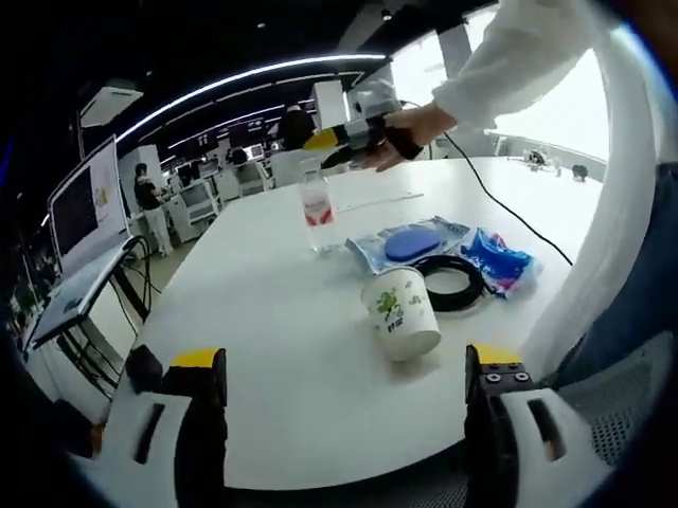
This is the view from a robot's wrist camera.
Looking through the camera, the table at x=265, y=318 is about 0.292 meters away.
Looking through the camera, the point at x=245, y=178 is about 2.653 meters away.
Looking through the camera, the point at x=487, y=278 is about 0.279 meters away.
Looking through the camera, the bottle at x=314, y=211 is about 0.370 meters away.
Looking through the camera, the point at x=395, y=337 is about 0.185 meters away.
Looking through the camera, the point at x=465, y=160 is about 1.179 meters away.
